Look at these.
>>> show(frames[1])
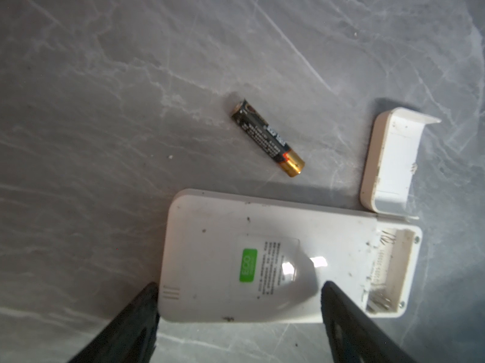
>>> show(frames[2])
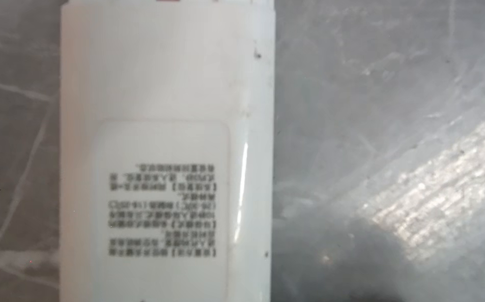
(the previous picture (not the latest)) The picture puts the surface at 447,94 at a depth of 12.9 cm.
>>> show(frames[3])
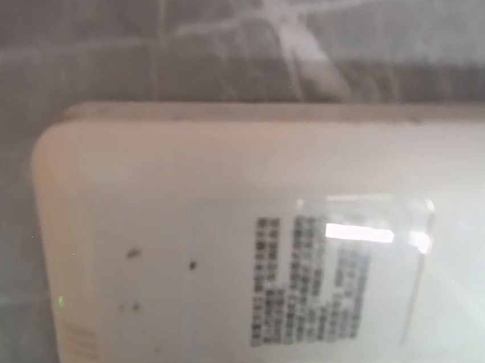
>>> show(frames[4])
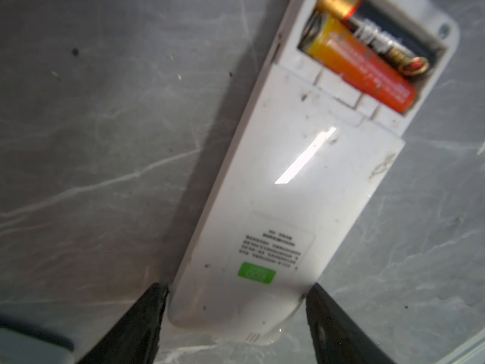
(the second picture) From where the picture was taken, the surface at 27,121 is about 10.4 cm away.
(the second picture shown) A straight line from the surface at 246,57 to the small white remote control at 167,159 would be 2.9 cm long.
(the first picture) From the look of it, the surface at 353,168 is 11.9 cm from the camera.
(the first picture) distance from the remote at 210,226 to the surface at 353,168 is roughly 9.0 cm
